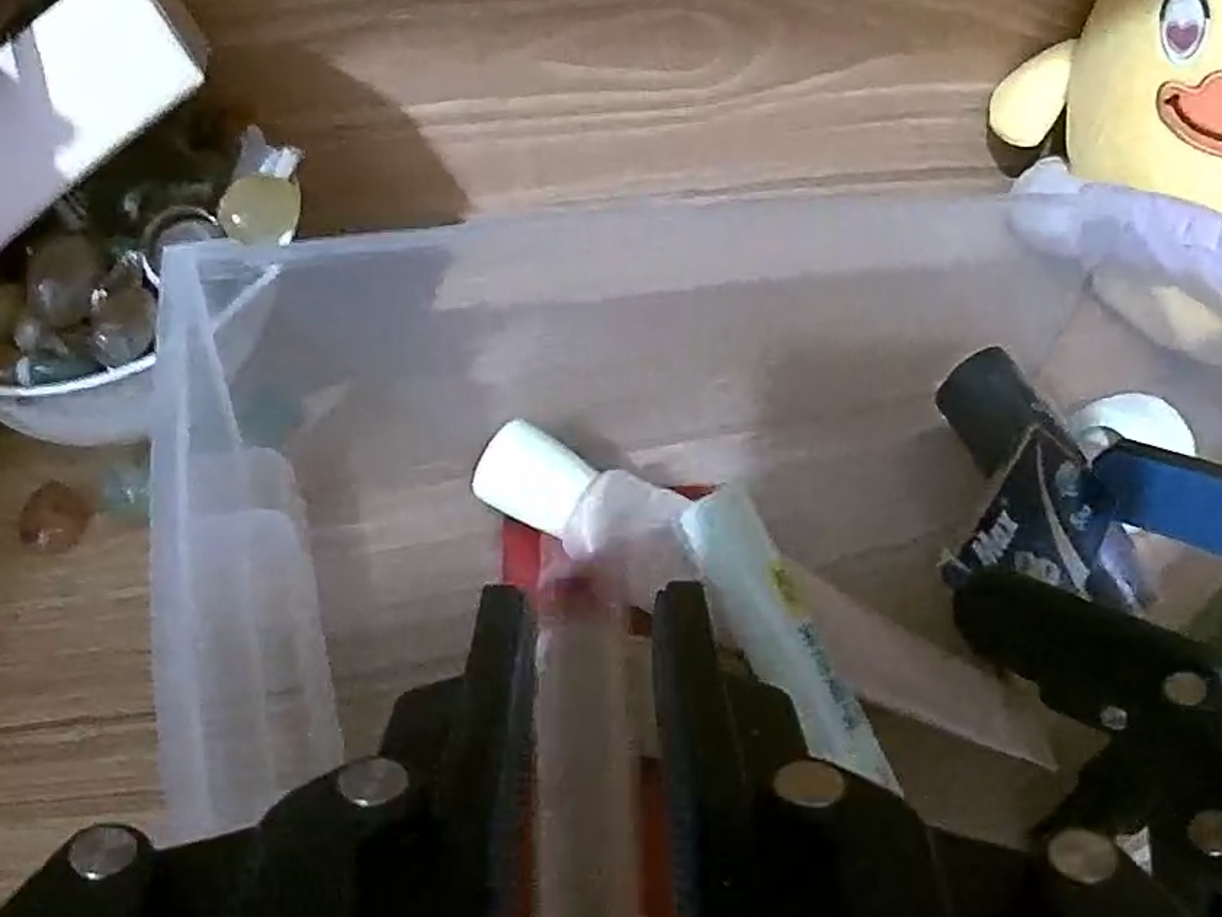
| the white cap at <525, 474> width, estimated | 0.024 m |
